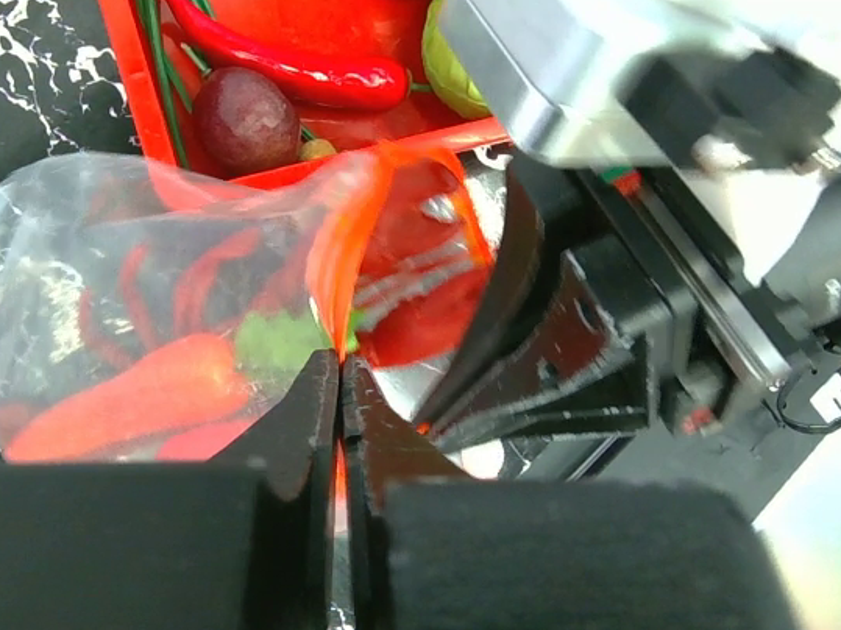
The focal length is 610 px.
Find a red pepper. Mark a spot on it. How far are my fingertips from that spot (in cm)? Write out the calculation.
Where the fingertips would meet: pixel (342, 370), depth: about 14.9 cm
Red pepper: pixel (370, 83), depth: about 36.7 cm
Forward = object depth - fingertip depth = 36.7 - 14.9 = 21.8 cm
Right of the fingertips: about 1.4 cm
Down from the fingertips: about -14.5 cm
Total distance = sqrt(forward^2 + right^2 + down^2) = sqrt(21.8^2 + 1.4^2 + (-14.5)^2) = 26.2 cm
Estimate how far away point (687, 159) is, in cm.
8.6
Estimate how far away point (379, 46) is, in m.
0.403
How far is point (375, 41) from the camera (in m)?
0.403
